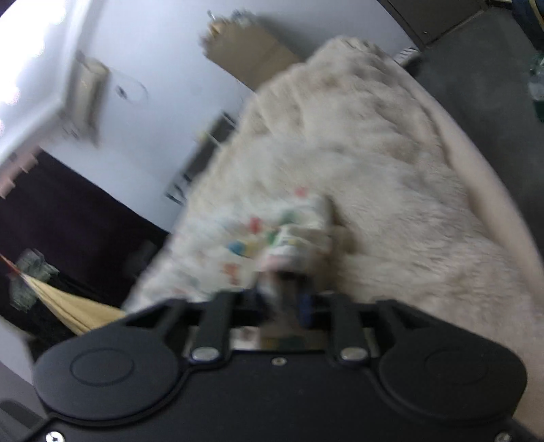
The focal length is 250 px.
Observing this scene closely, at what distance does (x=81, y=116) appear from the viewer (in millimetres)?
2032

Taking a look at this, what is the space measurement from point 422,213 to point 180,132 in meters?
2.596

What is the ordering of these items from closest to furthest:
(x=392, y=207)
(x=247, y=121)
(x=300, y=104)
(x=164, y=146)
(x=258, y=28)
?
(x=392, y=207)
(x=300, y=104)
(x=247, y=121)
(x=258, y=28)
(x=164, y=146)

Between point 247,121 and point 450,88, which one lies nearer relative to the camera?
point 247,121

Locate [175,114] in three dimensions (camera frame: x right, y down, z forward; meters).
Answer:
(-1.025, -1.076, 2.154)

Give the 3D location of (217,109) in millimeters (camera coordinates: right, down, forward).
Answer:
(-572, -1047, 2079)

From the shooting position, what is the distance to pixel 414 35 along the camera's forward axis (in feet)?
4.123

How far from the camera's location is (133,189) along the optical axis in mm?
2528

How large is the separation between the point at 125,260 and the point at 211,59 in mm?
1867

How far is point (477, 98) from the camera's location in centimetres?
81.6

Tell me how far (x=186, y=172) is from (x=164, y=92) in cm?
84.4

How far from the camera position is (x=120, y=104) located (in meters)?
2.106

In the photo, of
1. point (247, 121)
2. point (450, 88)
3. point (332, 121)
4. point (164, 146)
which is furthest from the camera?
point (164, 146)

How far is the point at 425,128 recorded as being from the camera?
342 mm

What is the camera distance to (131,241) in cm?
215.0

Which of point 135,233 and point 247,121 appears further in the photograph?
point 135,233

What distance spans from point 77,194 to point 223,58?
1.952 m

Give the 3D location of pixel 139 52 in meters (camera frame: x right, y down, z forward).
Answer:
(-1.310, -1.596, 1.660)

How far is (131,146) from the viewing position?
251.4cm

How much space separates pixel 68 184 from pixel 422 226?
114.06 inches

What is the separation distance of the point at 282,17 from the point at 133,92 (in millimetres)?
1639

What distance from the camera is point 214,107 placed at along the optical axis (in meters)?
2.071

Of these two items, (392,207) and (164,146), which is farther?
(164,146)
